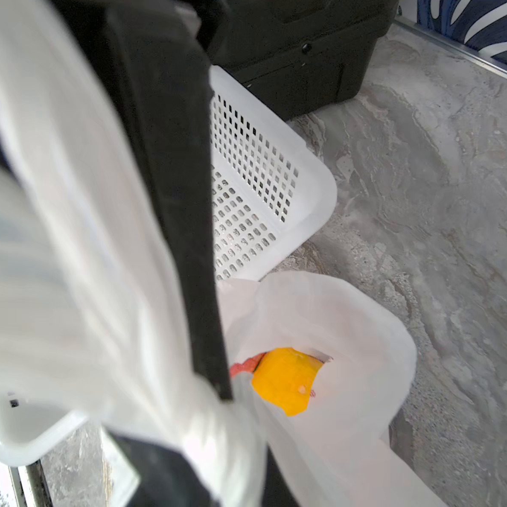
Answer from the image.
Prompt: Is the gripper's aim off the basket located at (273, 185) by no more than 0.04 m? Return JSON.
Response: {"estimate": false}

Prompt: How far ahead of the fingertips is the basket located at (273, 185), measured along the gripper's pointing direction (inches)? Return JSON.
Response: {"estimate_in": 9.6}

